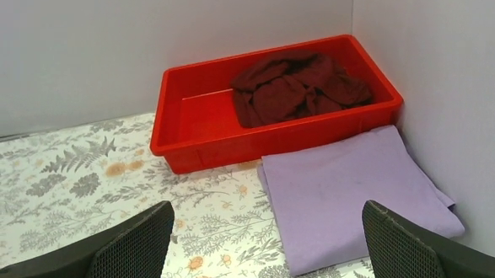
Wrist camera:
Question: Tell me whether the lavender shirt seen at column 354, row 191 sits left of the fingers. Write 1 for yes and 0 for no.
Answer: 0

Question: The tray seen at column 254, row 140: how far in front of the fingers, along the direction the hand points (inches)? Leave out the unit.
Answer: 12.5

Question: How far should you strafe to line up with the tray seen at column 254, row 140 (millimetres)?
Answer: left by 27

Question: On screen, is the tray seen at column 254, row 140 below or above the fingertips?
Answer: above

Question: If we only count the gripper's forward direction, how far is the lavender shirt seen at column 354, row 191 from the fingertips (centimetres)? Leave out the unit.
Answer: 21.2

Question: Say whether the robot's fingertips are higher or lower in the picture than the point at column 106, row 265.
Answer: higher

